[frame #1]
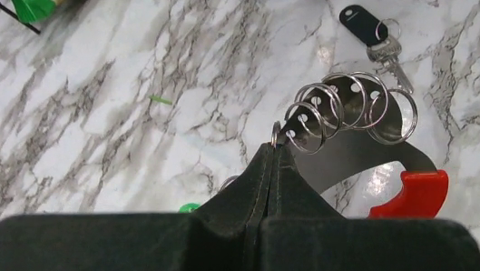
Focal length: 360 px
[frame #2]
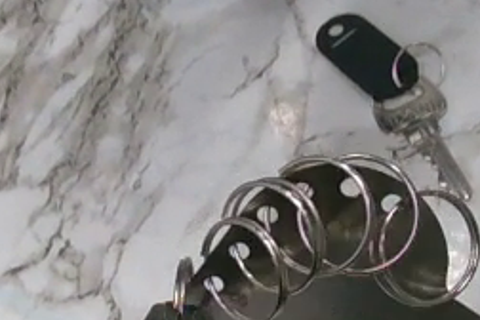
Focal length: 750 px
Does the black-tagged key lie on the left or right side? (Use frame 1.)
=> Right.
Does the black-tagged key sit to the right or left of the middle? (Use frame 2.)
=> Right.
